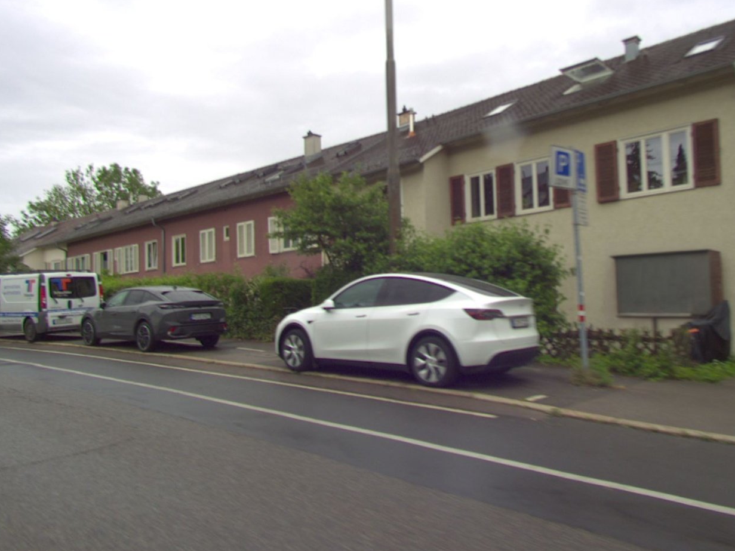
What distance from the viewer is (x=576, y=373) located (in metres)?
8.76

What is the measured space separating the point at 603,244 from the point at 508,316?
25.6ft

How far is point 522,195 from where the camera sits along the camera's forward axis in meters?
16.5

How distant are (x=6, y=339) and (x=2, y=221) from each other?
1459 centimetres

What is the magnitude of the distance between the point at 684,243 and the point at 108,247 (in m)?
30.2

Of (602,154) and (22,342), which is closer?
(602,154)

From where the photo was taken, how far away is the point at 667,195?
13.5 meters

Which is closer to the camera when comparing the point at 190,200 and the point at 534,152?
the point at 534,152

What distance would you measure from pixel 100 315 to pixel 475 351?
10.9 m

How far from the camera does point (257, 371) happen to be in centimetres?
1056

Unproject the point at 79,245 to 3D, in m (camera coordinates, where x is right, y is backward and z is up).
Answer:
(-17.19, -36.76, 1.76)

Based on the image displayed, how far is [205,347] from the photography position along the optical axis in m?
14.3

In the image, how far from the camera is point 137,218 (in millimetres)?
32050

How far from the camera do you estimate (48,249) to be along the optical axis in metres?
39.4

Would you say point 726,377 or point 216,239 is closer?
point 726,377

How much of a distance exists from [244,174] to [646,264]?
2131cm

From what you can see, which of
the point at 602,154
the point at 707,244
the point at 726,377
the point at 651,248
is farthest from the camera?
the point at 602,154

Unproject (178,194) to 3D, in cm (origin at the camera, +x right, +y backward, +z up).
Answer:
(-1059, -3419, 442)

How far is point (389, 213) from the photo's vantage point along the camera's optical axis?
13.6m

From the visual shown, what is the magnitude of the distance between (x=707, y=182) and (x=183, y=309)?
12.0 metres

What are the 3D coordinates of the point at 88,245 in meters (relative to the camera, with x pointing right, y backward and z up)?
(-16.28, -35.86, 1.72)

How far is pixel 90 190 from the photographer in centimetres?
6226

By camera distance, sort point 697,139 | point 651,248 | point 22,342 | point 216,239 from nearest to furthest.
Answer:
point 651,248
point 697,139
point 22,342
point 216,239
